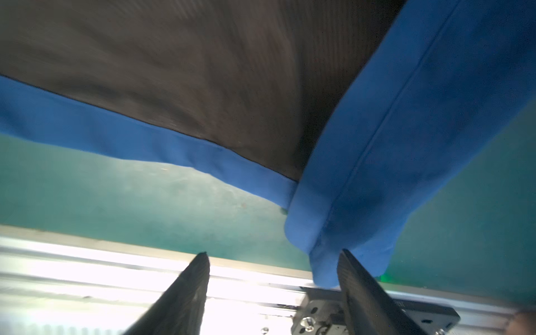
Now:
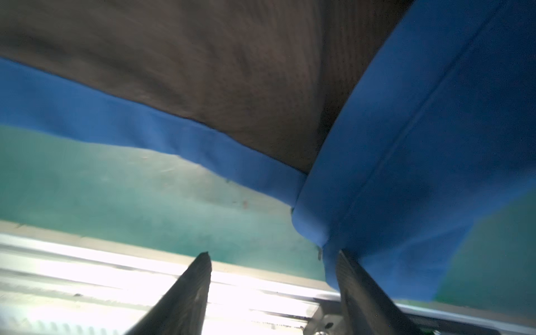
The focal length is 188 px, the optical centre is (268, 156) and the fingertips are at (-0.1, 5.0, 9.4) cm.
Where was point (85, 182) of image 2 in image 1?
[111, 192]
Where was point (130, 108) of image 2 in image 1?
[160, 133]
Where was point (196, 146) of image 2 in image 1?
[208, 160]
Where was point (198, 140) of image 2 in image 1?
[209, 155]
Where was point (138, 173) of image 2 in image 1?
[157, 182]
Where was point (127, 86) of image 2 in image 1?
[161, 117]
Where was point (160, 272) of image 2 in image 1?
[166, 270]
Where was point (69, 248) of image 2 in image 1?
[85, 251]
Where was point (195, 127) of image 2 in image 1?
[208, 145]
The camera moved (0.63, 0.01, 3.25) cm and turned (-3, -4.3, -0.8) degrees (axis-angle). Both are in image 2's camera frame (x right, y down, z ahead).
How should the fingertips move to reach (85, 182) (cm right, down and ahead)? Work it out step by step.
Same point in image 1: (111, 192)
Lens distortion: small
Without the rotation = (111, 192) rotated by (3, 4.3, 0.8) degrees = (134, 178)
Disparity in x = 134 - 85 = 49 px
Pixels from centre = 134 - 268 = -134 px
Depth = (focal length * move right - pixels from centre * move ahead) / disparity = (188 * 0.63 - (-134) * 3.25) / 49 = (118.44 - (-435.5)) / 49 = 553.94 / 49 = 11.3 cm
Right of the camera = (x - centre x) * depth / focal length = (85 - 268) * 11.3 / 188 = -11.0 cm
Down from the camera = (y - centre y) * depth / focal length = (182 - 156) * 11.3 / 188 = 1.6 cm
Offset = (right, down, depth) - fingertips = (-11.0, 1.6, 11.3) - (-0.1, 5.0, 9.4) = (-10.9, -3.4, 1.9) cm
Is that point where the fingertips would close? no
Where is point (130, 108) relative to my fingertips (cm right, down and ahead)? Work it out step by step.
Same point in image 1: (160, 133)
Lens distortion: small
Without the rotation = (160, 133) rotated by (3, 4.3, 0.8) degrees = (178, 123)
Disparity in x = 178 - 130 = 48 px
Pixels from centre = 178 - 268 = -90 px
Depth = (focal length * move right - pixels from centre * move ahead) / disparity = (188 * 0.63 - (-90) * 3.25) / 48 = (118.44 - (-292.5)) / 48 = 410.94 / 48 = 8.6 cm
Right of the camera ≈ -6.3 cm
Down from the camera ≈ -2.0 cm
Offset = (right, down, depth) - fingertips = (-6.3, -2.0, 8.6) - (-0.1, 5.0, 9.4) = (-6.2, -7.0, -0.8) cm
Is that point where the fingertips would close? no
